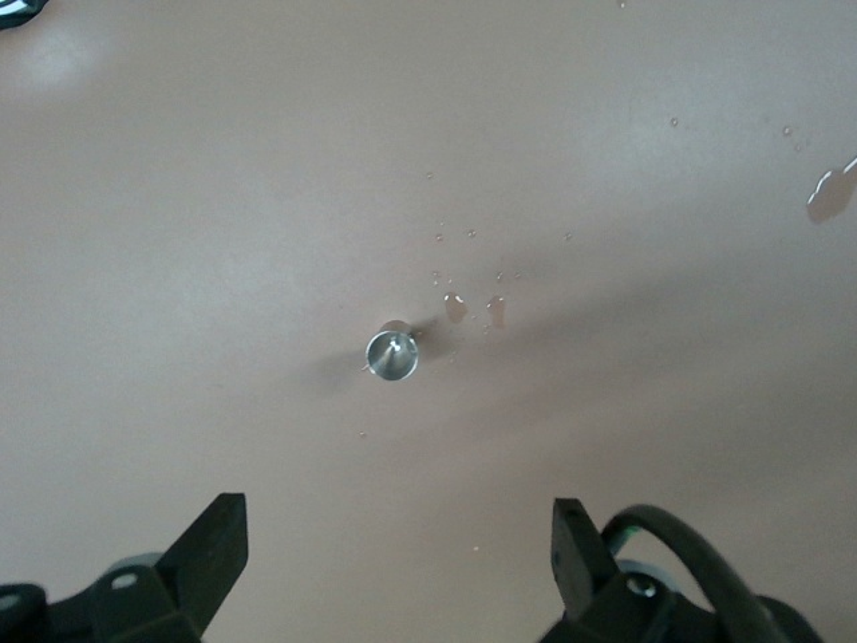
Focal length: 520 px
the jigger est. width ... 2.0 inches.
